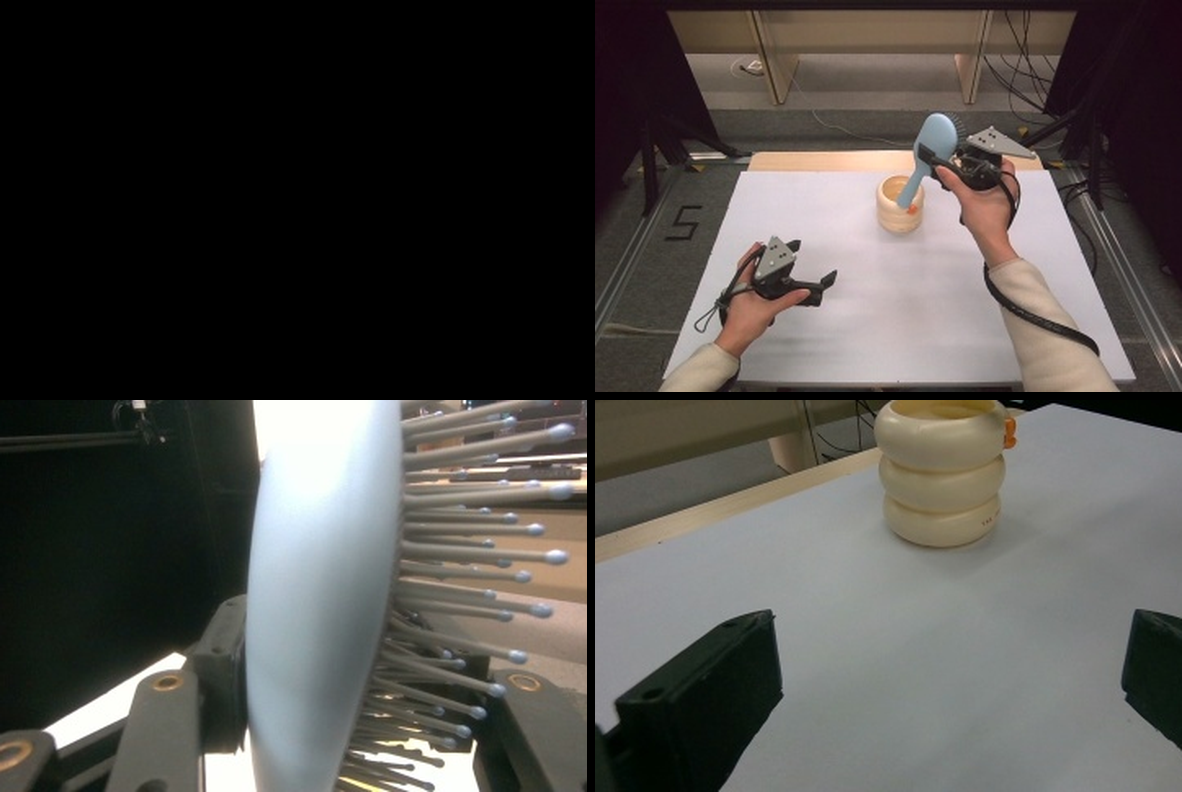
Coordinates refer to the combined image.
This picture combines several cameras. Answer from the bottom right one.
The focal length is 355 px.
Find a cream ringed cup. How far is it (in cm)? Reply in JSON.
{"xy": [941, 473], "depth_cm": 25.3}
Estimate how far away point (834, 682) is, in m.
0.208
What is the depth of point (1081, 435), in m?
0.487
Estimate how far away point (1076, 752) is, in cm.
17.6
